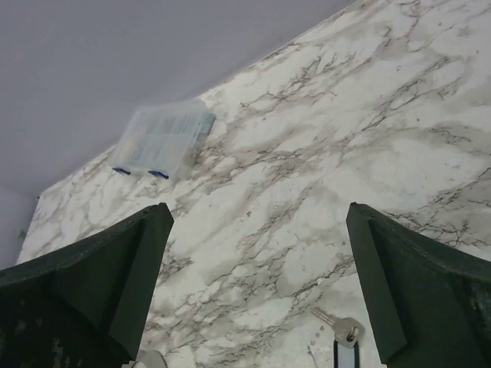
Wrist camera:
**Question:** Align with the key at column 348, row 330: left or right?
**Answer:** My answer: right.

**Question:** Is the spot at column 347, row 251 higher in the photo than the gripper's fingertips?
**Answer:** No.

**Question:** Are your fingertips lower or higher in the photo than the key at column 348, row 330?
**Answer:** The fingertips are higher in the photo.

